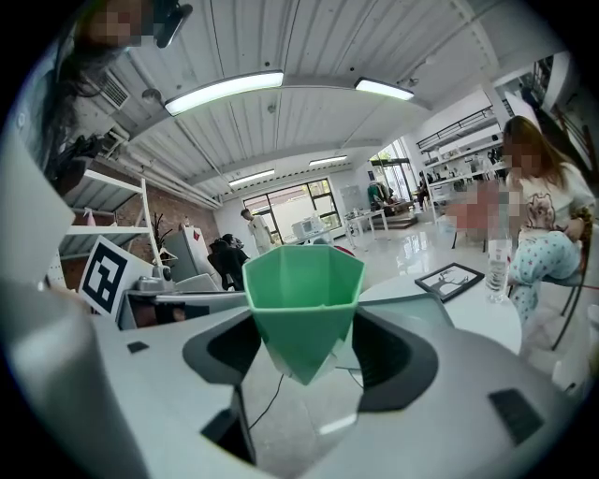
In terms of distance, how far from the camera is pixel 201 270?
6.022 feet

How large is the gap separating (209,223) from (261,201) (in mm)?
1758

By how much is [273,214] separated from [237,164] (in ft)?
6.33

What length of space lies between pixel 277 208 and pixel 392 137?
13.471 feet

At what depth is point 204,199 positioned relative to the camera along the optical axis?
328.1cm

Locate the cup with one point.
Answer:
(304,297)

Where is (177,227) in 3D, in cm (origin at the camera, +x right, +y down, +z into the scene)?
(-250.5, -20.4, 225.9)

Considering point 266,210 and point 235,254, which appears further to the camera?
point 266,210

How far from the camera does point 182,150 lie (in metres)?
1.74

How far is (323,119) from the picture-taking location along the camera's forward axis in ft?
7.48

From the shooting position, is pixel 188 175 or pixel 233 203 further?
pixel 233 203

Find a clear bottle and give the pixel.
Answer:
(496, 264)

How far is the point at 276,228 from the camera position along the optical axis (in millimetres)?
4475

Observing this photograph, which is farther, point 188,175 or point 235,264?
point 188,175

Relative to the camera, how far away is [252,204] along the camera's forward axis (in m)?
4.32

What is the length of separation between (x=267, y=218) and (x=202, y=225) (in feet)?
6.30

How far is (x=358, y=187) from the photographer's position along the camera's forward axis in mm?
4737

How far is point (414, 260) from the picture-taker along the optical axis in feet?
5.82

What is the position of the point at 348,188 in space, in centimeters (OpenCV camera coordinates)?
(156.9, -173.0, 466.7)
